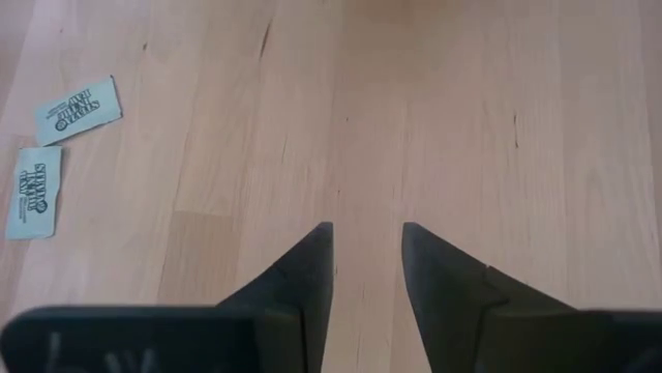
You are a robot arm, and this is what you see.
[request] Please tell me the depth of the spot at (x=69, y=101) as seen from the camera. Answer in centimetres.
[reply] approximately 23 cm
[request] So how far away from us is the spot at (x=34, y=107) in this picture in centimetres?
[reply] approximately 24 cm
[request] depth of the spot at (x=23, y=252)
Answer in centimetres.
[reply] approximately 22 cm
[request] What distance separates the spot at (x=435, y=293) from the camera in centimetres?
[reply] approximately 8 cm
